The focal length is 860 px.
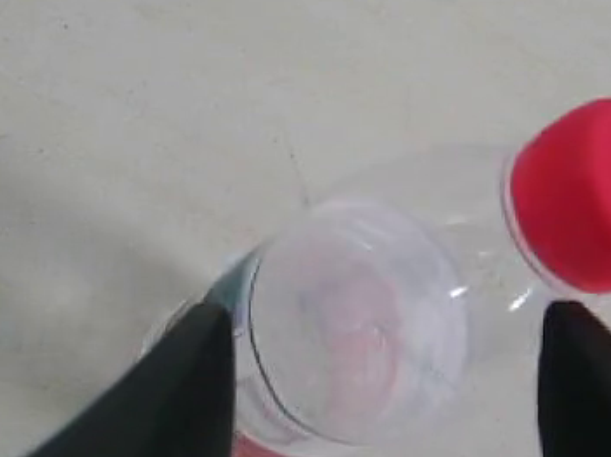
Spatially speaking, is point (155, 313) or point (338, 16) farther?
point (338, 16)

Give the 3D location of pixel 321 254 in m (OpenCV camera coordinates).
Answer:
(0.003, 0.005, 0.183)

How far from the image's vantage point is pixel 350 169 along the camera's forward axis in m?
0.38

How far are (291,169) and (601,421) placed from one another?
0.29 metres

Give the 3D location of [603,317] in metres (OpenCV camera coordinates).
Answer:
(0.136, 0.041, 0.389)

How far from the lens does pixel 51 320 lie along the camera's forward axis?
327 mm

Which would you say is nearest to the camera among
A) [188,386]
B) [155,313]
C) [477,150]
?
[188,386]

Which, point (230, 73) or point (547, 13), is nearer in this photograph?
point (230, 73)

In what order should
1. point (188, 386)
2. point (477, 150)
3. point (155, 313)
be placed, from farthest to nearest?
point (477, 150) > point (155, 313) > point (188, 386)

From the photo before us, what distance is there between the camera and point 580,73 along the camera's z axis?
0.43 m

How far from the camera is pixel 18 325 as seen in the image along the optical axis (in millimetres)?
324

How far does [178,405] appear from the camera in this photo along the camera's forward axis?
93 millimetres

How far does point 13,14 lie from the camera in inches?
14.07

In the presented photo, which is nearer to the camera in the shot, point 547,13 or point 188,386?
point 188,386

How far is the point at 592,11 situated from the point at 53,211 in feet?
0.96

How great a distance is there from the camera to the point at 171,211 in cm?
35.0

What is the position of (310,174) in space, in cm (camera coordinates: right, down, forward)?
(0.2, -2.3, 37.1)

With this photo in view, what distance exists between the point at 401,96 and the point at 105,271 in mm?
153

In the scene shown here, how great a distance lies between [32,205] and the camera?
13.28 inches

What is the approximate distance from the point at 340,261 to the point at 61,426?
17.3 cm

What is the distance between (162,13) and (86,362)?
15.0 centimetres

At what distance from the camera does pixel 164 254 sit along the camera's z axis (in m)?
0.34

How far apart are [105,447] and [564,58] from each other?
39.2cm
